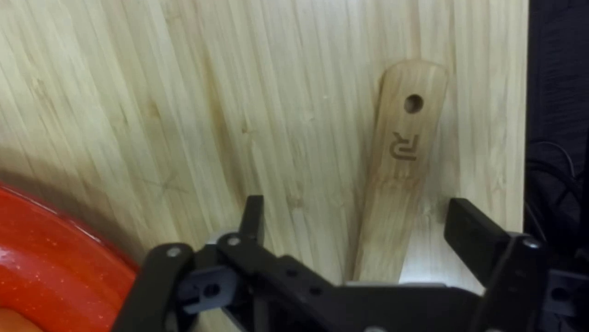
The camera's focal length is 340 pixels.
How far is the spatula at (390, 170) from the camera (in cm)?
14.3
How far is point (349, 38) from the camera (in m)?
0.14
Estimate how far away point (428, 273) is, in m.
0.17
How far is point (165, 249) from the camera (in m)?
0.10
